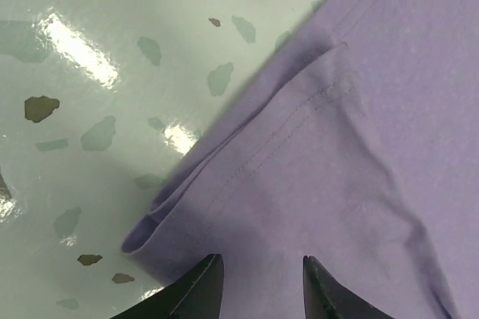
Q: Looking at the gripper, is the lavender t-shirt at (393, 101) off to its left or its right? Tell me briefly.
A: Right, as far as I can tell.
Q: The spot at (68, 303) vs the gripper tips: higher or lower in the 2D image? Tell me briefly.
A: In the 2D image, the spot at (68, 303) appears lower than the gripper tips.
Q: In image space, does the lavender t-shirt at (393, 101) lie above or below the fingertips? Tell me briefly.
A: The lavender t-shirt at (393, 101) appears above the fingertips in the shot.
